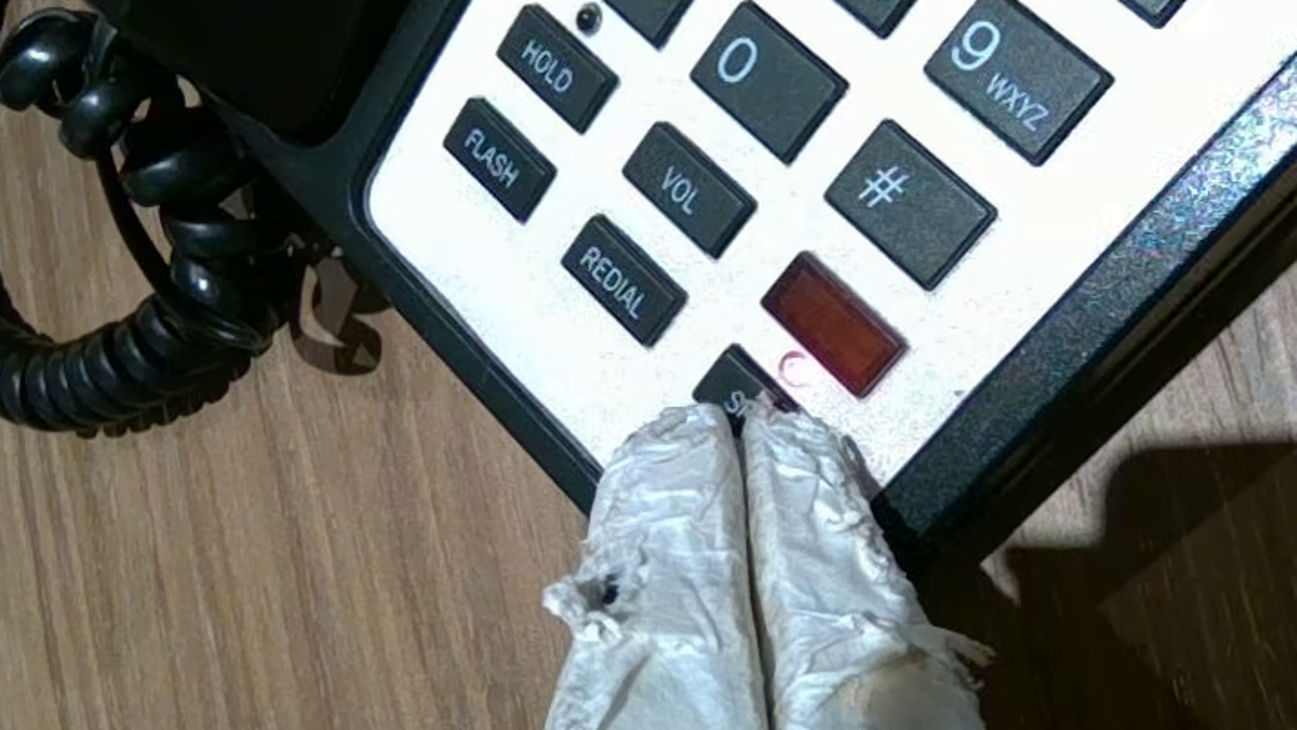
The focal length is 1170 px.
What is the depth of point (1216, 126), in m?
0.101
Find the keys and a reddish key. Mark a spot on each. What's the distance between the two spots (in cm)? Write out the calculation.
Keys: pixel (774, 77), depth ≈ 11.9 cm
Reddish key: pixel (832, 324), depth ≈ 12.0 cm
Gap across the image ≈ 2.6 cm
Depth gap = 12.0 − 11.9 = 0.1 cm
Distance = √(gap across the image² + depth gap²) = √(2.6² + 0.1²) = 2.6 cm
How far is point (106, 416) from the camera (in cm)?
19.7
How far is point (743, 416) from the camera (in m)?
0.126
